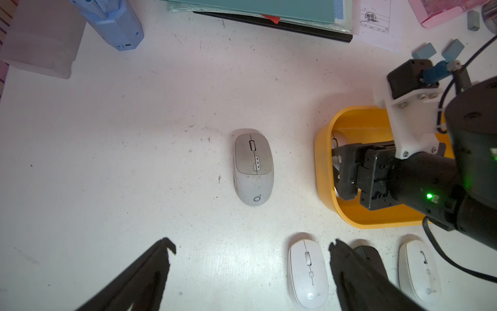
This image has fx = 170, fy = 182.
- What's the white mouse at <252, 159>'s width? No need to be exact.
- About 6cm across.
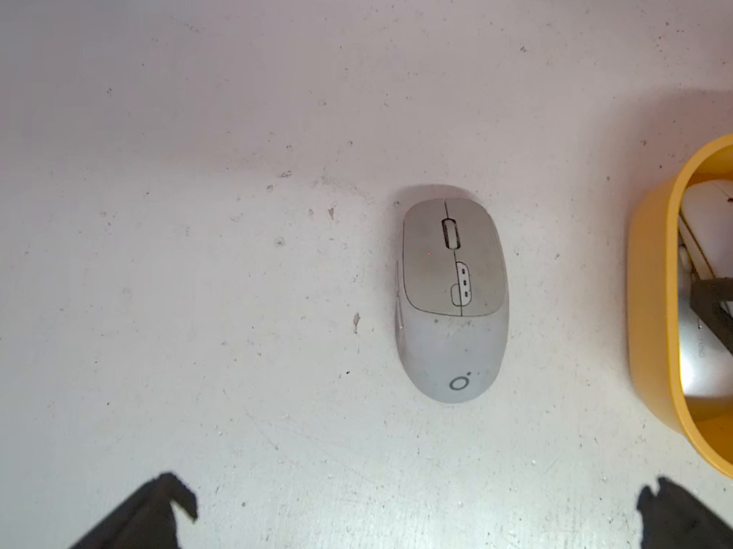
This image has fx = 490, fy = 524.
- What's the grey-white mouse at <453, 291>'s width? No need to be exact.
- About 6cm across.
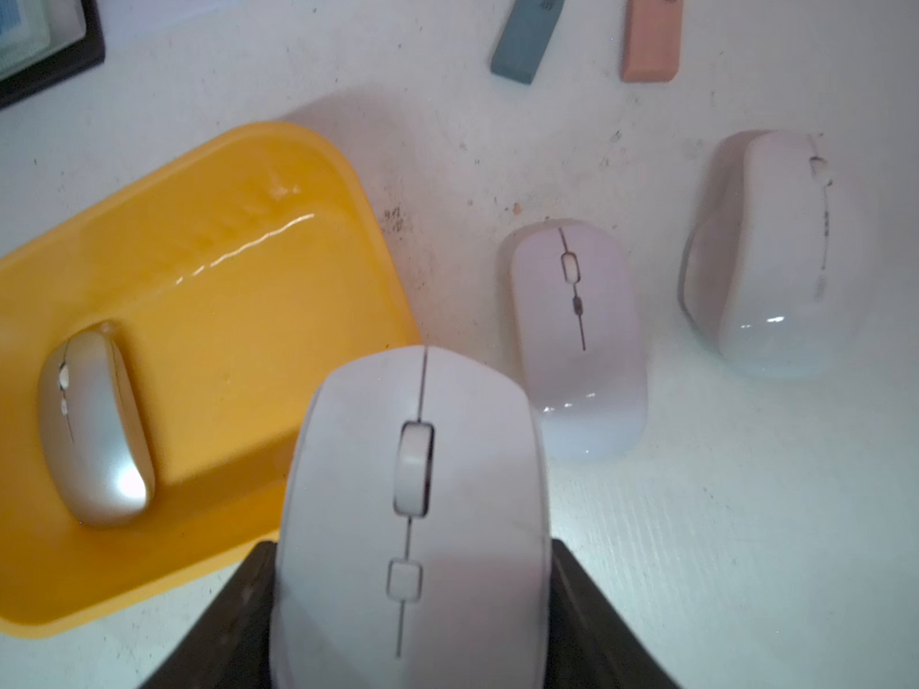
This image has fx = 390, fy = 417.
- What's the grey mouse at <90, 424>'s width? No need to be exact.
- About 6cm across.
